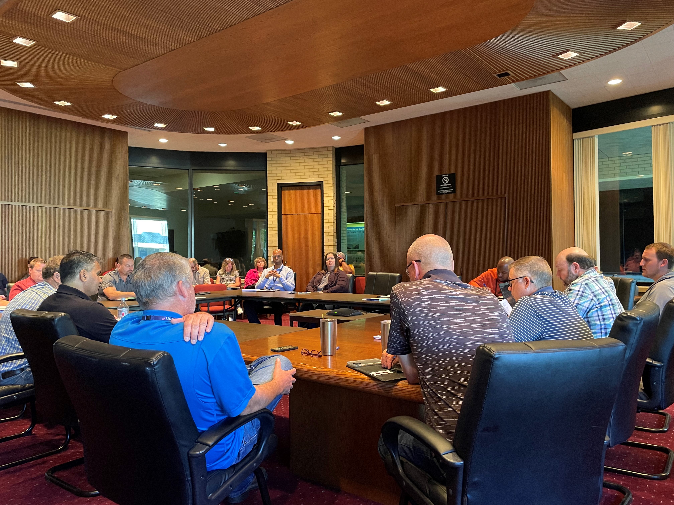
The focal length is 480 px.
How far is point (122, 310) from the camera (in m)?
4.301
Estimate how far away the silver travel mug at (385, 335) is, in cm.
250.8
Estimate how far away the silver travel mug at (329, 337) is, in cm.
242.8
